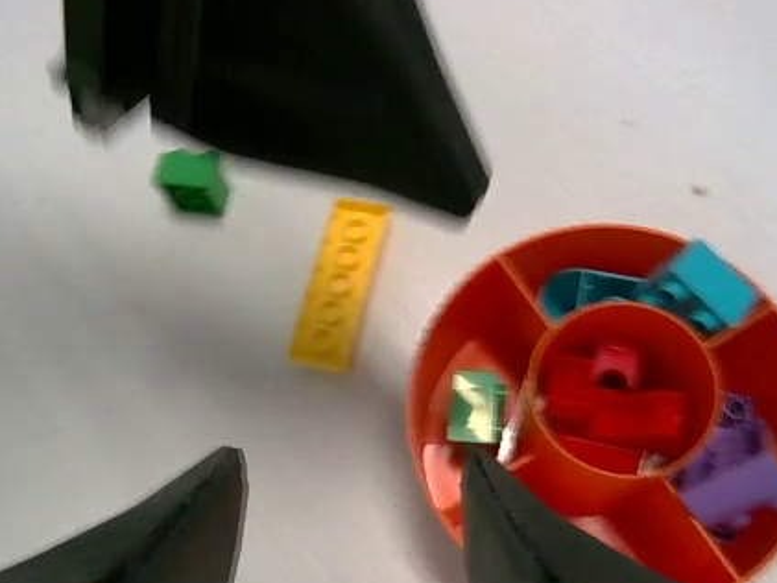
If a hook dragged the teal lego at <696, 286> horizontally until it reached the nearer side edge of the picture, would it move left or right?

right

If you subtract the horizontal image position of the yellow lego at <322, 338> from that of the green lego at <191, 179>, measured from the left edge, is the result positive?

no

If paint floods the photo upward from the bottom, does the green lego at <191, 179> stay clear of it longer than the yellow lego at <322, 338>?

yes

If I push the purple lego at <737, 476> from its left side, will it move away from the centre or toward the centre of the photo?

away from the centre

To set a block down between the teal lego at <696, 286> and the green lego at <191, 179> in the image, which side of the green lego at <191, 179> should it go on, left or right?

right

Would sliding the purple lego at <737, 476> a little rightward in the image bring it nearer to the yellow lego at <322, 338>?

no

